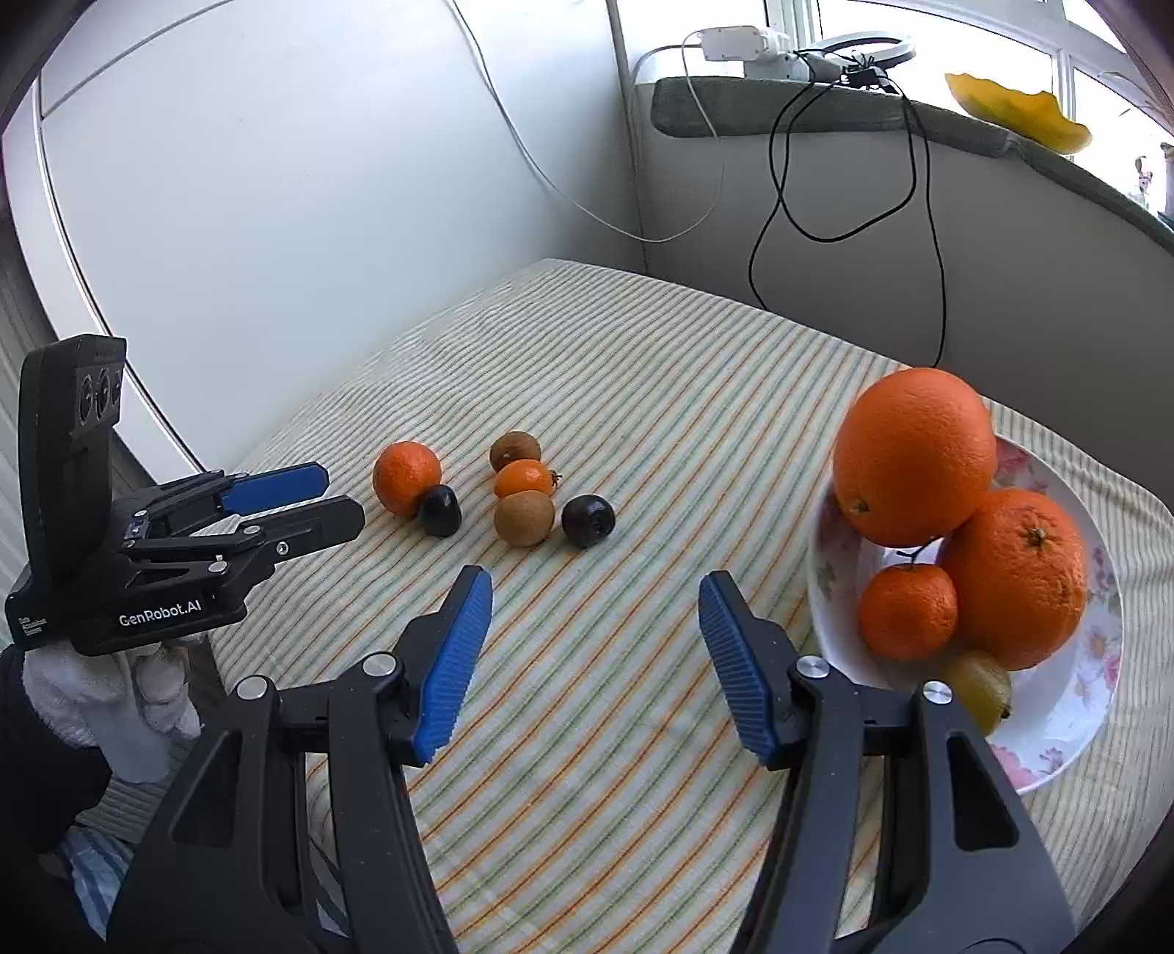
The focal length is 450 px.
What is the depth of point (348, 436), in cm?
29.4
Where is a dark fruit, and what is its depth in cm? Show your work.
Pixel: (588, 518)
Edges: (564, 532), (610, 506)
Apparent size = sqrt((610 - 564)**2 + (532 - 506)**2) = 53 px
True size ~ 2.3 cm
Depth = focal length * true size / apparent size = 450 * 2.3 / 53 = 19.5 cm
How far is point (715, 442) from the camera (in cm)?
23.3
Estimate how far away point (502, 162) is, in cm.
38.5
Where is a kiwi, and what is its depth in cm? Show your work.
Pixel: (515, 445)
Edges: (489, 455), (538, 443)
Apparent size = sqrt((538 - 489)**2 + (455 - 443)**2) = 50 px
True size ~ 2.6 cm
Depth = focal length * true size / apparent size = 450 * 2.6 / 50 = 23.4 cm
